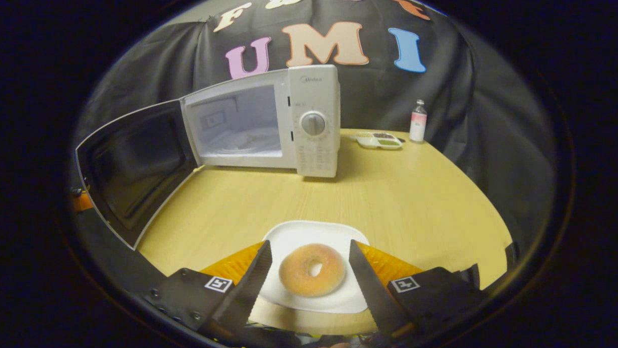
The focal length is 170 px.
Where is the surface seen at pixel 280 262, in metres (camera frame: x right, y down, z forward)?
(-0.036, 0.122, 0.167)

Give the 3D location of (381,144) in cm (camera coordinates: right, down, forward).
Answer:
(22.8, -10.5, 46.2)

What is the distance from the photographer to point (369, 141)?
0.486m

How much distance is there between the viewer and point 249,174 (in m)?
0.364

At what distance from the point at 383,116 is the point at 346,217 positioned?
58.2cm

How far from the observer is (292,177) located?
1.132ft

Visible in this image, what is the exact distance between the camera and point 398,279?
0.204 feet

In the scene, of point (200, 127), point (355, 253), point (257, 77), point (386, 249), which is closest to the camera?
point (355, 253)

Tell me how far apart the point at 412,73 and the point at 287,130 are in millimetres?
633

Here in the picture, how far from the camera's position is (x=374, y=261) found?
0.323ft

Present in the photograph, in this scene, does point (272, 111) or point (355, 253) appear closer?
point (355, 253)

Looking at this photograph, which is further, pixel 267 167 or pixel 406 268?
pixel 267 167

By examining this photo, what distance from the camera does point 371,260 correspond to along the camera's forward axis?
101 mm

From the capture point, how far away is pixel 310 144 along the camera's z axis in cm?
28.3

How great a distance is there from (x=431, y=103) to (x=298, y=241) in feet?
2.580

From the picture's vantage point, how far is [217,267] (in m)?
0.082

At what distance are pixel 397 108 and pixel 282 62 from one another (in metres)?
0.551

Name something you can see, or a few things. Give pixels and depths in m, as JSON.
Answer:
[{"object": "white microwave", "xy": [312, 123], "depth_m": 0.257}, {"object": "white plate", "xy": [312, 231], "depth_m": 0.207}, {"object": "sugared doughnut", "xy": [312, 269], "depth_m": 0.146}, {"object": "divided dish", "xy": [380, 139], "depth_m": 0.502}, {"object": "bottle", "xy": [418, 121], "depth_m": 0.462}]
